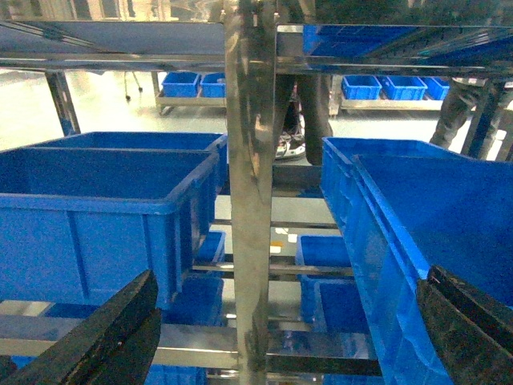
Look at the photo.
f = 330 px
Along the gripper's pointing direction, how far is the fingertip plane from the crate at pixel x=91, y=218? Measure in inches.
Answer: It's 10.9 in.
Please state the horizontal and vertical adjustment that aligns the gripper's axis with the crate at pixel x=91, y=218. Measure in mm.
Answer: The gripper should go 230 mm to the left and 163 mm down.
